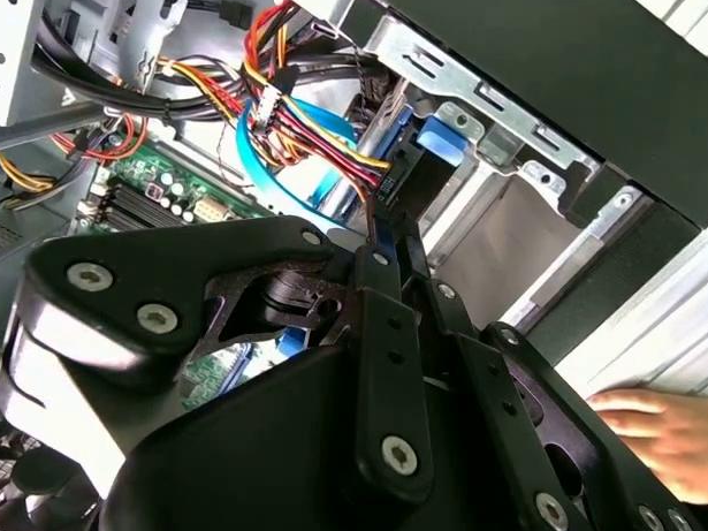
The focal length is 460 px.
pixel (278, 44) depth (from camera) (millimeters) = 218
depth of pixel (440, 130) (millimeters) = 150
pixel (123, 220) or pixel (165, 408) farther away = pixel (123, 220)
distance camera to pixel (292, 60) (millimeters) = 222
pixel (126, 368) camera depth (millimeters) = 66
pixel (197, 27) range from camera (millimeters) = 283
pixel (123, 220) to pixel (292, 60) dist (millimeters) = 185
